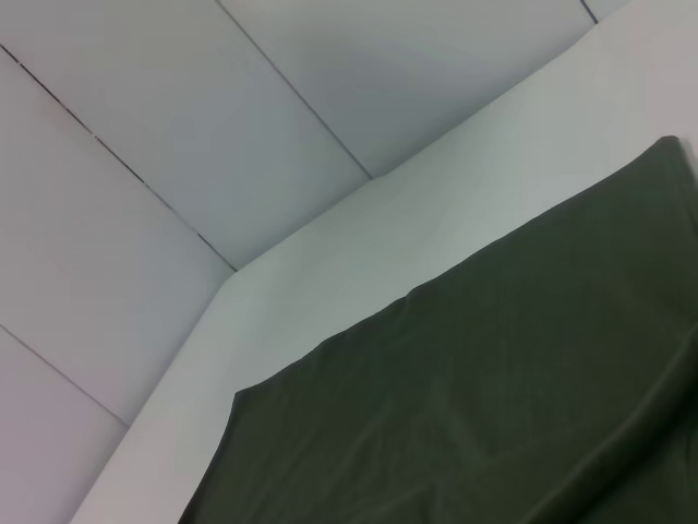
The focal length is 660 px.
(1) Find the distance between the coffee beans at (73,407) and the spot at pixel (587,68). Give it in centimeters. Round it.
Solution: coffee beans not visible
(2) Find the depth of the spot at pixel (369,272). Give it in centimeters. Round it.
Solution: 78
(3) Can the camera see the plain fabric right now?
Solution: yes
(4) I need to know which of the spot at pixel (146,484) and the spot at pixel (566,215) is farther from the camera.
Solution: spot at pixel (146,484)
